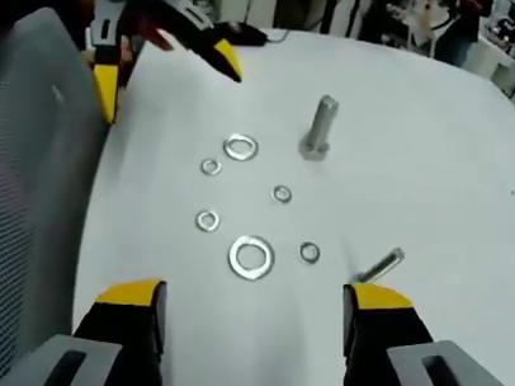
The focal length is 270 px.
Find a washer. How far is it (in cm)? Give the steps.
Position in the image: (249, 273)
Edge pixels: (228, 258), (274, 258)
Size in the image = 274 - 228 = 46 px
Physical size ≈ 3.5 cm
Distance = focal length * physical size / size in the image = 270 * 3.5 / 46 = 20.5 cm
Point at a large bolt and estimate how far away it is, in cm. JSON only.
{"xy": [313, 149], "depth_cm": 26.5}
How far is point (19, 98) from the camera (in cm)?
16.5
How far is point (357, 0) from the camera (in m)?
1.43
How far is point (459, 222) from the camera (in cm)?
23.1
